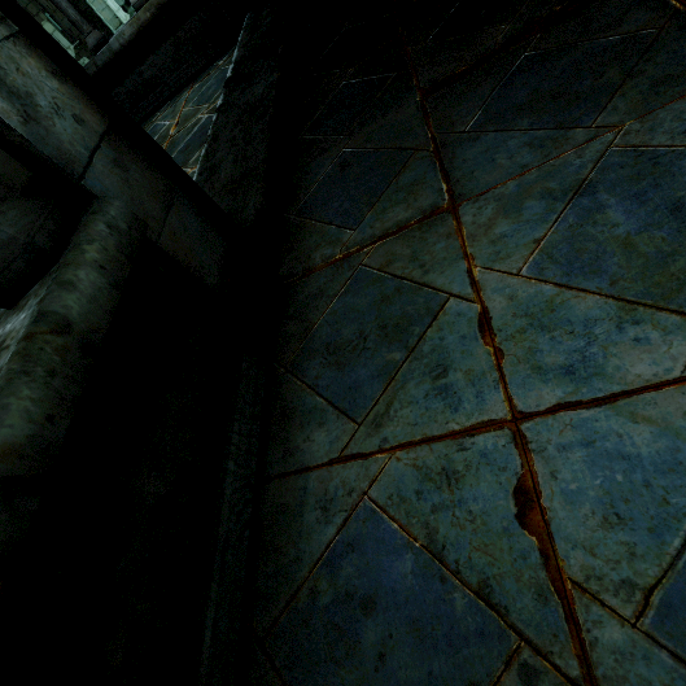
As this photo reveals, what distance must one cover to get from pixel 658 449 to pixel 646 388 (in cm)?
15

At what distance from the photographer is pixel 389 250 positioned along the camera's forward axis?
1781mm

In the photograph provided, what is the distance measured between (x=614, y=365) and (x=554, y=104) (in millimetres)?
1241

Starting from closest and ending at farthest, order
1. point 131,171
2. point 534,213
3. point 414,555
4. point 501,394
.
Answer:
point 414,555, point 501,394, point 534,213, point 131,171

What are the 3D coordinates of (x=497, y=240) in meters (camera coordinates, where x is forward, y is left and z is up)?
(1.50, -0.55, 0.36)

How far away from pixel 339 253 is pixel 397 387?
798 mm

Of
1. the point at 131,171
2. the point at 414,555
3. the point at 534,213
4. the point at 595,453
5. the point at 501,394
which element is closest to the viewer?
the point at 595,453

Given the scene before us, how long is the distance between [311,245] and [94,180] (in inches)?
37.6

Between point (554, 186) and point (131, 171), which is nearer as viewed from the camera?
point (554, 186)

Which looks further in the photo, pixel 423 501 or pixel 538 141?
pixel 538 141

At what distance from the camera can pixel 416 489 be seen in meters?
1.19

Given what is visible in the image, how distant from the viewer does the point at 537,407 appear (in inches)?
44.5

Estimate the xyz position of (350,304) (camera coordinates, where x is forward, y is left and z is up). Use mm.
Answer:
(1738, -32, 161)

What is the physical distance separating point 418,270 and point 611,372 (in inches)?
30.2

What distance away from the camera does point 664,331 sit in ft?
3.50

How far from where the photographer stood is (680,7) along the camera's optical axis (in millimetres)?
1629

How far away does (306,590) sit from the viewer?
120 centimetres

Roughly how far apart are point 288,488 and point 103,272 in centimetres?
90

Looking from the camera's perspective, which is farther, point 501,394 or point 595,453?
point 501,394

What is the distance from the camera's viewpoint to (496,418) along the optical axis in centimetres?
117

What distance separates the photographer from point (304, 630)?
1.14 m

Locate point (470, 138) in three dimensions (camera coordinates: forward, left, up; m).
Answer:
(1.93, -0.58, 0.93)

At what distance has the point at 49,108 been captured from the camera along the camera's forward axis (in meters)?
1.39
